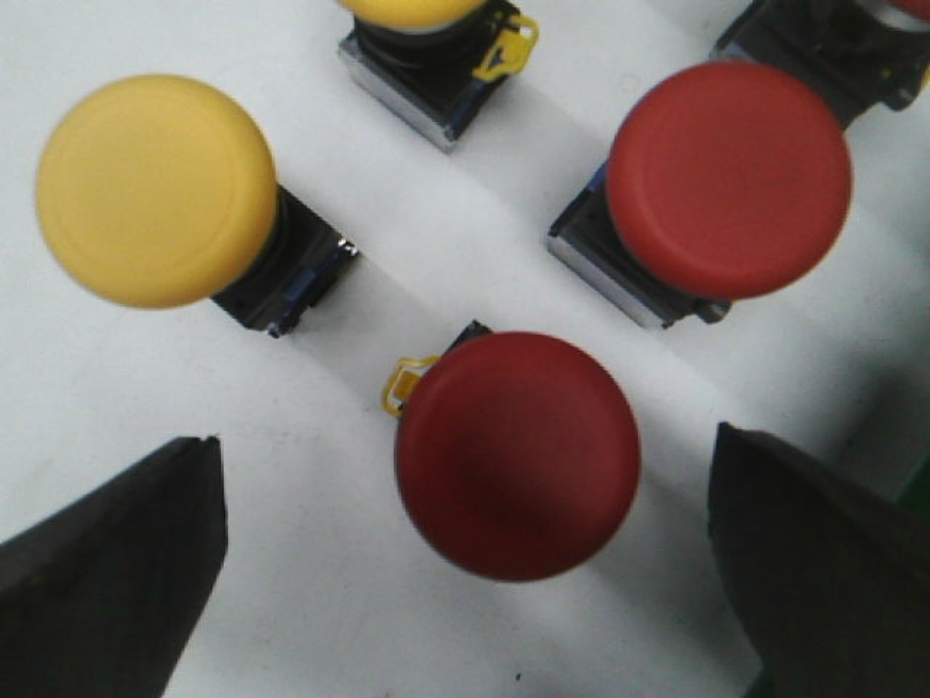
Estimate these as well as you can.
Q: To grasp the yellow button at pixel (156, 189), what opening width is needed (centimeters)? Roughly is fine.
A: about 4 cm
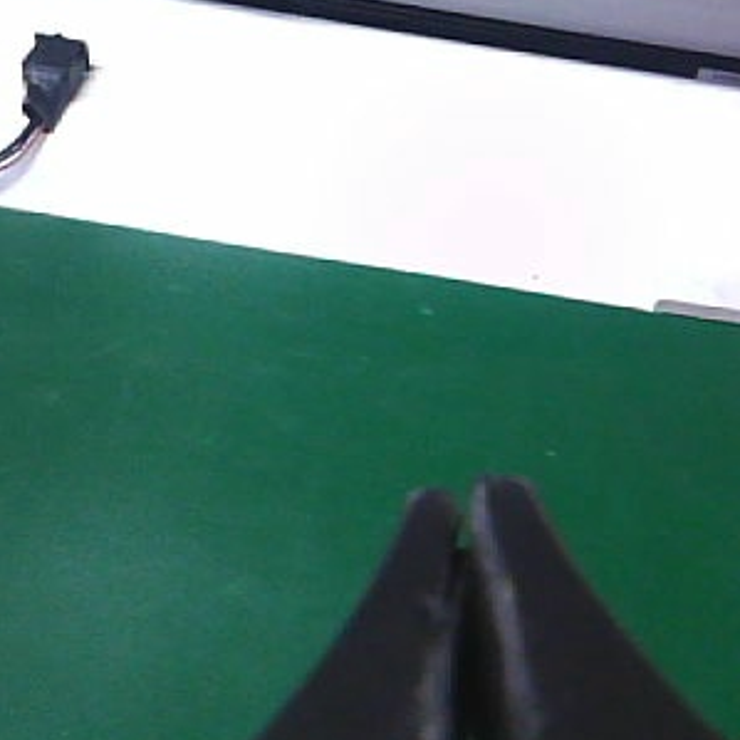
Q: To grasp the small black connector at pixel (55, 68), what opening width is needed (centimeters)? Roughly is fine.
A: about 2 cm
